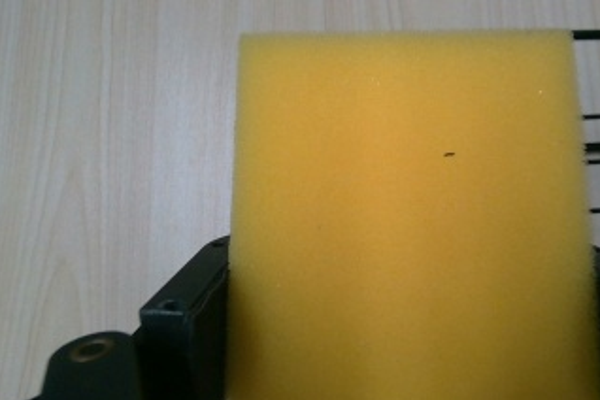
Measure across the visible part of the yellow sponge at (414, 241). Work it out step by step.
Real size ~ 6.7 cm
Edges: (231, 241), (589, 241)
Size in the image = 589 - 231 = 358 px
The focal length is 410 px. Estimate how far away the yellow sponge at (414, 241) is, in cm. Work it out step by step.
Depth = focal length * real size / size in the image = 410 * 6.7 / 358 = 7.7 cm
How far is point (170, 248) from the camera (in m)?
0.18
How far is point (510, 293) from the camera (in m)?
0.07
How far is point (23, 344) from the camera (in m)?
0.18
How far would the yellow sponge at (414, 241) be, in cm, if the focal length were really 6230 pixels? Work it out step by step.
Depth = focal length * real size / size in the image = 6230 * 6.7 / 358 = 116.6 cm
